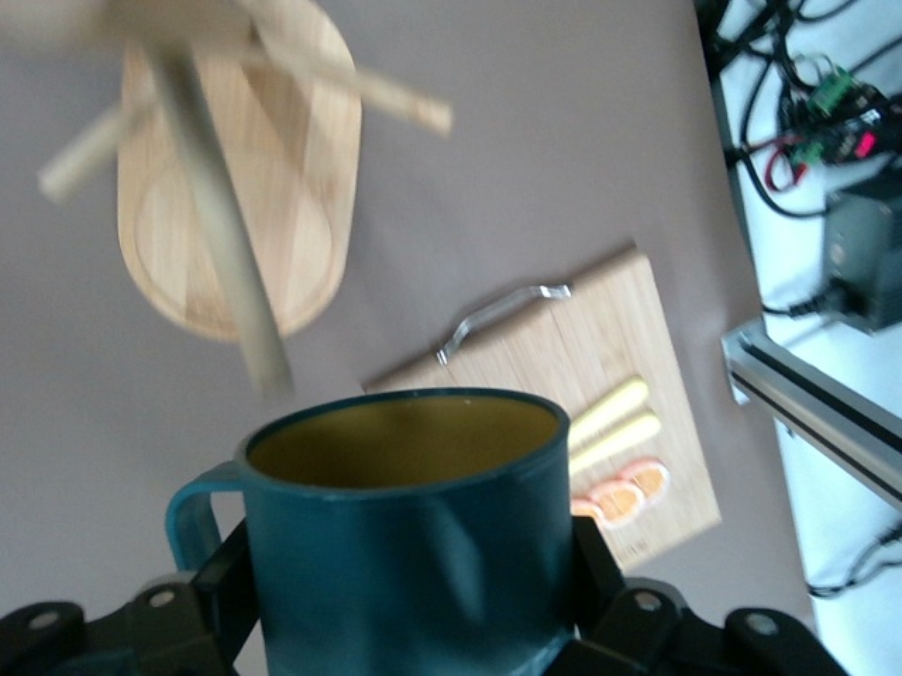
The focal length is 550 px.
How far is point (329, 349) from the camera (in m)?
0.406
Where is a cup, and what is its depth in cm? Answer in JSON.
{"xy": [412, 534], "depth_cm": 9.6}
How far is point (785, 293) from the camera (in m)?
0.490
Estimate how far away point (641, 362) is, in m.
0.456
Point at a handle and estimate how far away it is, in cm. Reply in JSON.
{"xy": [505, 306], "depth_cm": 42.0}
